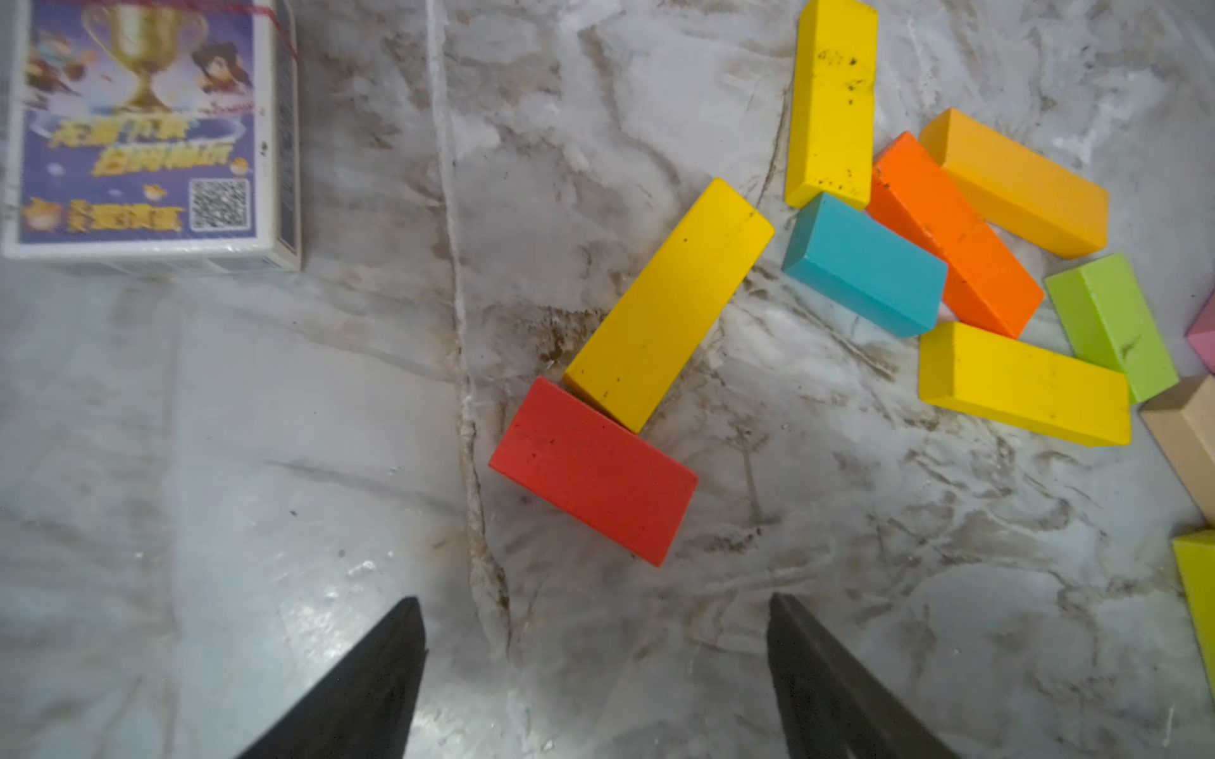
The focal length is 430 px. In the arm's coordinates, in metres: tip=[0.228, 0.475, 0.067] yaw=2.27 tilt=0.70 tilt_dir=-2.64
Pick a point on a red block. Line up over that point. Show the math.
Red block: at (567, 451)
Spot straight below the gripper: (578, 576)
Offset right in the picture: about -0.005 m
Offset up in the picture: about 0.036 m
Picture right, in the arm's axes = (cos(yaw), sin(yaw)) = (cos(2.27), sin(2.27)) = (-0.644, 0.765)
Picture up, in the arm's axes = (-sin(yaw), cos(yaw)) = (-0.765, -0.644)
Move = offset right * picture right + offset up * picture up = -0.005 * (-0.644, 0.765) + 0.036 * (-0.765, -0.644) = (-0.024, -0.027) m
Goal = tip + move = (0.228, 0.475) + (-0.024, -0.027) = (0.204, 0.448) m
Distance to move = sqrt((-0.024)^2 + (-0.027)^2) = 0.036 m
Lined up before the move (within 0.02 m)? 0.036 >= 0.02, so no
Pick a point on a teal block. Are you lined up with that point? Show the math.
Teal block: at (879, 275)
Spot straight below the gripper: (578, 576)
Offset right in the picture: about 0.114 m
Offset up in the picture: about 0.101 m
Picture right, in the arm's axes = (cos(yaw), sin(yaw)) = (cos(2.27), sin(2.27)) = (-0.644, 0.765)
Picture up, in the arm's axes = (-sin(yaw), cos(yaw)) = (-0.765, -0.644)
Move = offset right * picture right + offset up * picture up = 0.114 * (-0.644, 0.765) + 0.101 * (-0.765, -0.644) = (-0.151, 0.022) m
Goal = tip + move = (0.228, 0.475) + (-0.151, 0.022) = (0.077, 0.497) m
Distance to move = sqrt((-0.151)^2 + 0.022^2) = 0.153 m
Lined up (within 0.02 m)? 0.153 >= 0.02, so no
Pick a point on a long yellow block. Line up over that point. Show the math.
Long yellow block: at (622, 372)
Spot straight below the gripper: (578, 576)
Offset right in the picture: about 0.011 m
Offset up in the picture: about 0.060 m
Picture right, in the arm's axes = (cos(yaw), sin(yaw)) = (cos(2.27), sin(2.27)) = (-0.644, 0.765)
Picture up, in the arm's axes = (-sin(yaw), cos(yaw)) = (-0.765, -0.644)
Move = offset right * picture right + offset up * picture up = 0.011 * (-0.644, 0.765) + 0.060 * (-0.765, -0.644) = (-0.053, -0.030) m
Goal = tip + move = (0.228, 0.475) + (-0.053, -0.030) = (0.175, 0.445) m
Distance to move = sqrt((-0.053)^2 + (-0.030)^2) = 0.061 m
Lined up before the move (within 0.02 m)? 0.061 >= 0.02, so no
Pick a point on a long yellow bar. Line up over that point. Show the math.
Long yellow bar: at (837, 30)
Spot straight below the gripper: (578, 576)
Offset right in the picture: about 0.105 m
Offset up in the picture: about 0.204 m
Picture right, in the arm's axes = (cos(yaw), sin(yaw)) = (cos(2.27), sin(2.27)) = (-0.644, 0.765)
Picture up, in the arm's axes = (-sin(yaw), cos(yaw)) = (-0.765, -0.644)
Move = offset right * picture right + offset up * picture up = 0.105 * (-0.644, 0.765) + 0.204 * (-0.765, -0.644) = (-0.224, -0.051) m
Goal = tip + move = (0.228, 0.475) + (-0.224, -0.051) = (0.004, 0.424) m
Distance to move = sqrt((-0.224)^2 + (-0.051)^2) = 0.230 m
Lined up before the move (within 0.02 m)? 0.230 >= 0.02, so no
